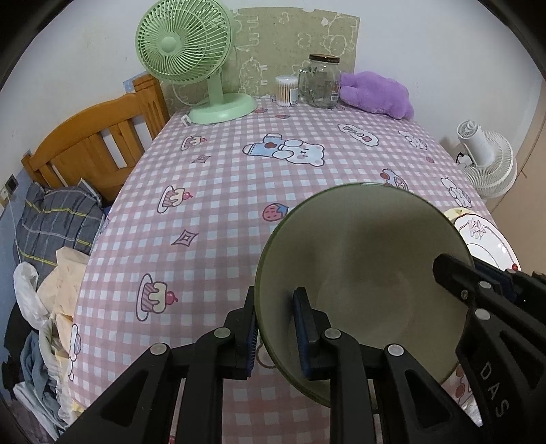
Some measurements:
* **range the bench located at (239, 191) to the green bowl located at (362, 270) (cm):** 18.7
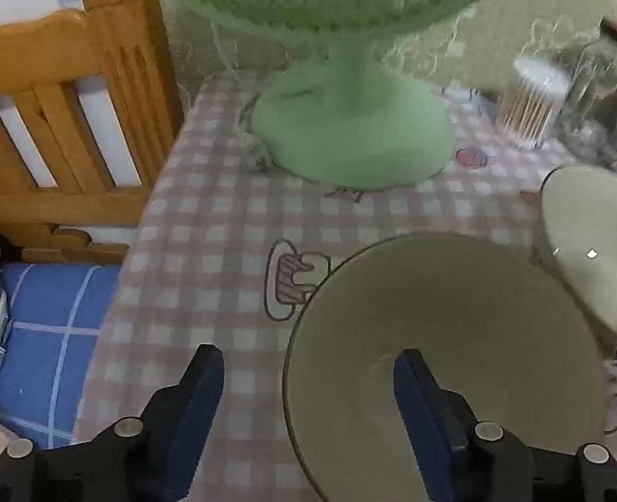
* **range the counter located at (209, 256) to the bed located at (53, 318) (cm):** 44.7
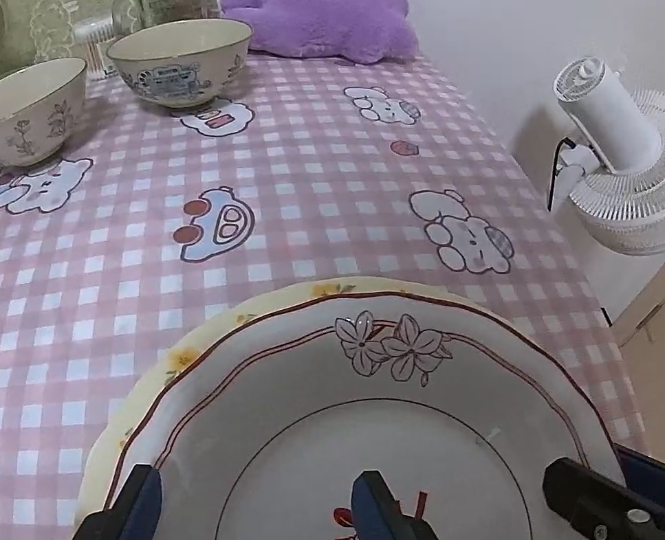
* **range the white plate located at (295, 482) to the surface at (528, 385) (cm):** 9.0
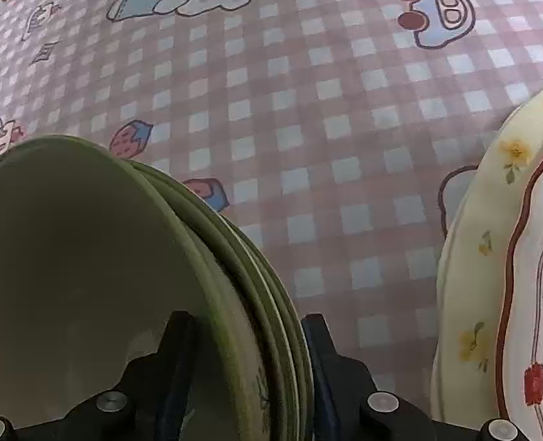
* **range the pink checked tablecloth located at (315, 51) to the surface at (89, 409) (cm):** 20.0
